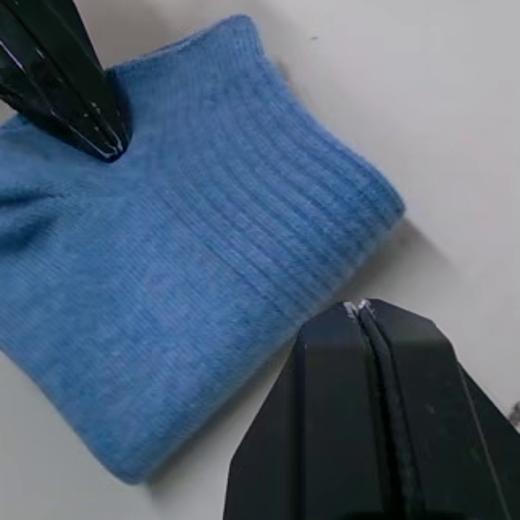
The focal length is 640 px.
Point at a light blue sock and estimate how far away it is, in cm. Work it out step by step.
Position in the image: (139, 281)
Edge pixels: (5, 353), (282, 79)
Apparent size = sqrt((282 - 5)^2 + (353 - 79)^2) = 390 px
Actual size: about 9.1 cm
Distance = focal length * actual size / apparent size = 640 * 9.1 / 390 = 14.9 cm
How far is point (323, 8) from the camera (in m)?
0.193
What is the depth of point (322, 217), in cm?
13.3
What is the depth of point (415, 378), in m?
0.072
